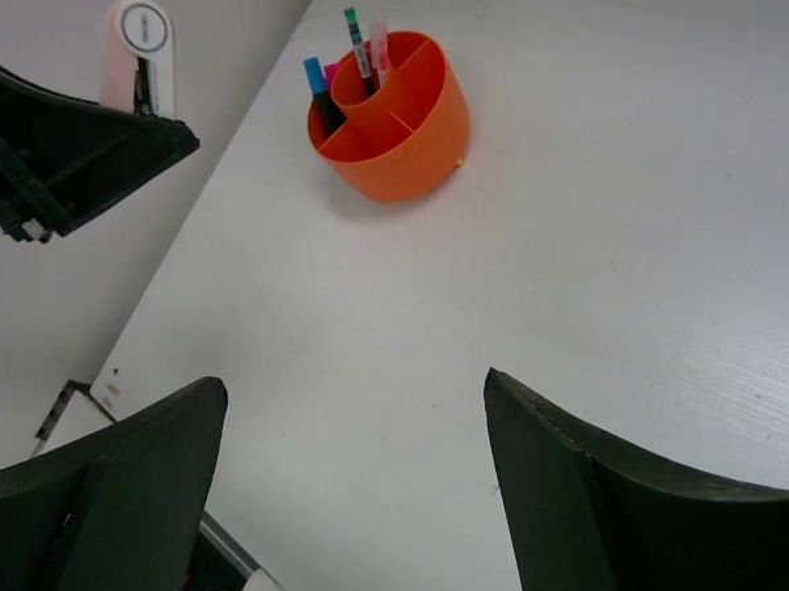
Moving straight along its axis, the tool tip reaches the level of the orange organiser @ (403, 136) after 365 millimetres.
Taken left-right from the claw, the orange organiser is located 36 millimetres to the right.
